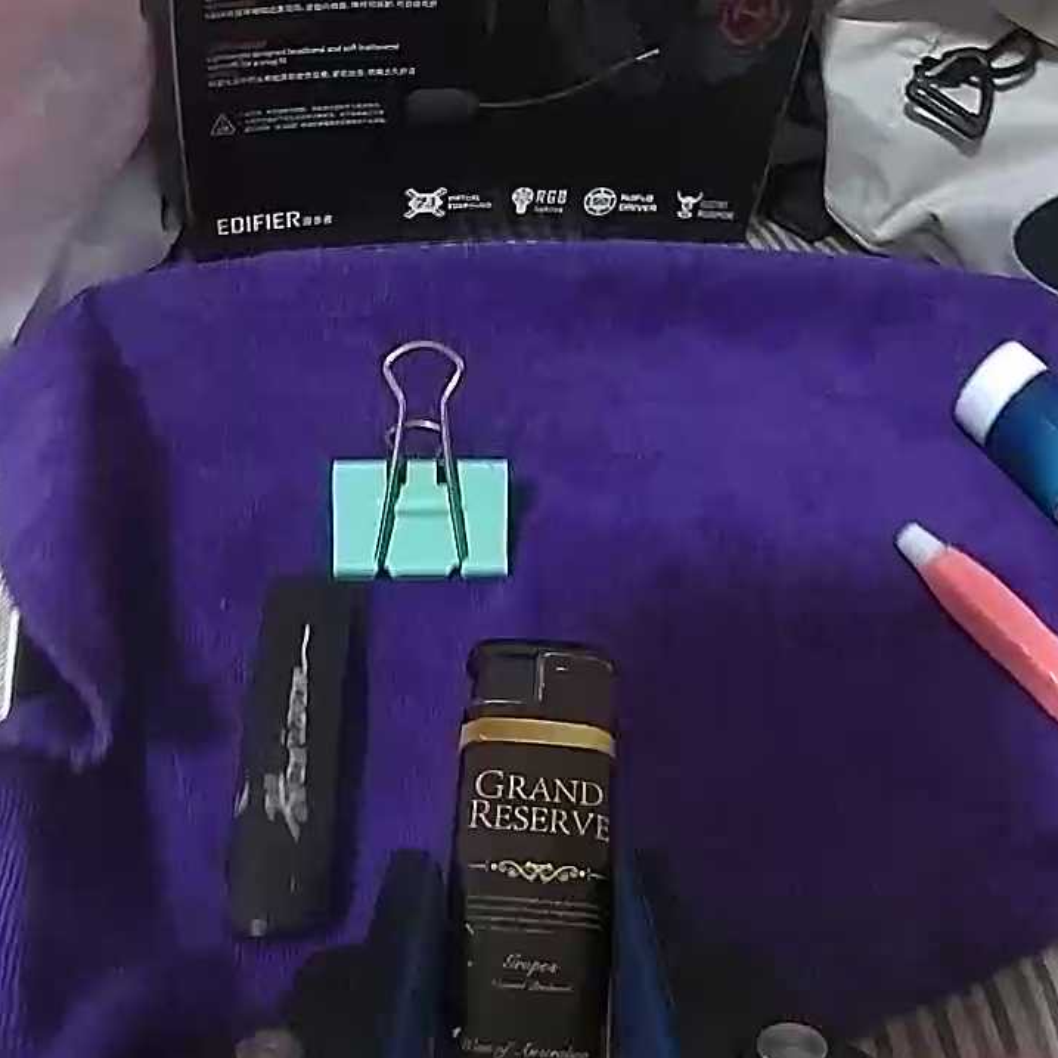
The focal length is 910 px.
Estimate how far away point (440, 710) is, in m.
0.193
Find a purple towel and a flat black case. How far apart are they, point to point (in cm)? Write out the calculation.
Purple towel: pixel (759, 449), depth ≈ 25.2 cm
Flat black case: pixel (295, 759), depth ≈ 17.2 cm
Gap in the image plane ≈ 13.7 cm
Depth gap = 25.2 − 17.2 = 8.0 cm
Distance = √(gap in the image plane² + depth gap²) = √(13.7² + 8.0²) = 15.9 cm
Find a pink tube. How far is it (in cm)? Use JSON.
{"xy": [1018, 648], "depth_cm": 21.2}
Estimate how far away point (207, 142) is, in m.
0.241
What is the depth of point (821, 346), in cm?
27.2
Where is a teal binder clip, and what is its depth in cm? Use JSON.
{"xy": [421, 514], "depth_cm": 20.7}
